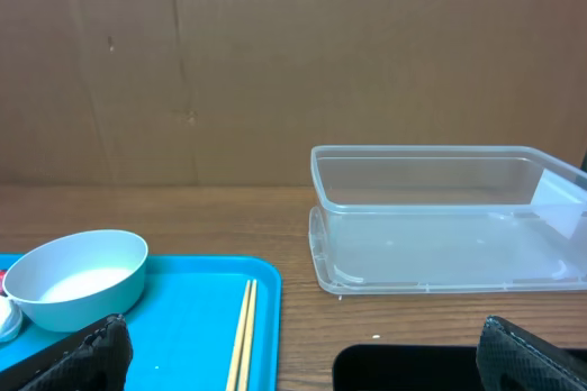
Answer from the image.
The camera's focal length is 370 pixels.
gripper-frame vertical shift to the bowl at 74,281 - Down by 16.8 cm.
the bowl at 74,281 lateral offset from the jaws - Left by 24.5 cm.
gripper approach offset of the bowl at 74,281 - 24.2 cm.
